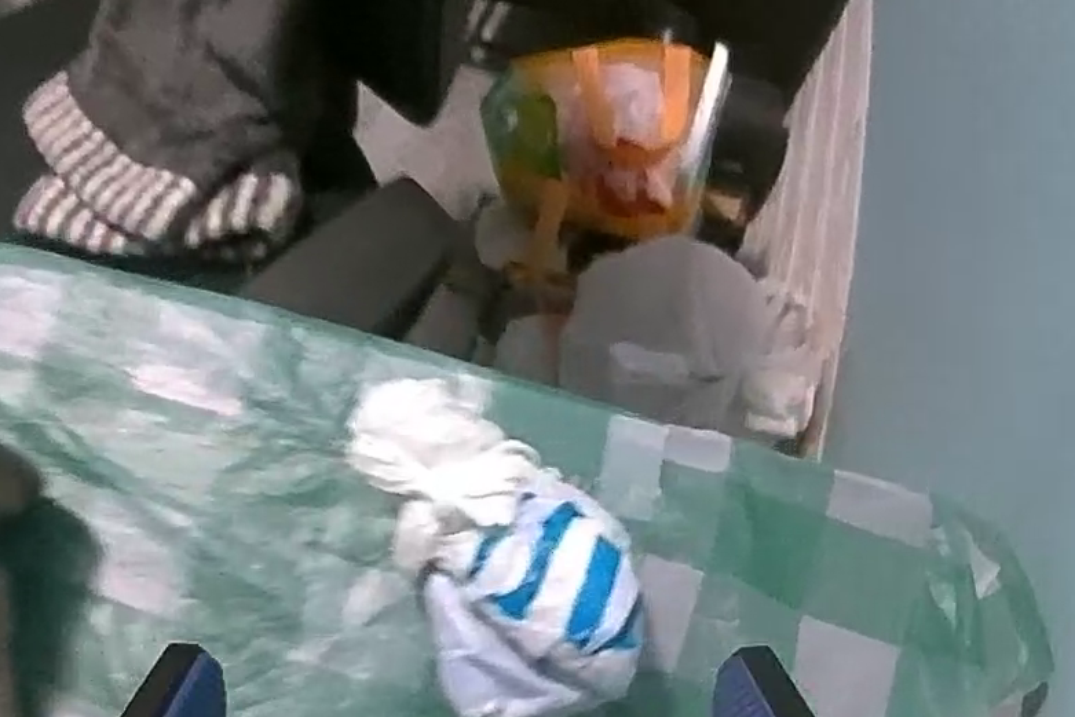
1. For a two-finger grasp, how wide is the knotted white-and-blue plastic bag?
4.7 centimeters
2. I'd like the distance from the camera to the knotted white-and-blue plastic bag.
18.2 centimeters
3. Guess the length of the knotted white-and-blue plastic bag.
8.6 centimeters
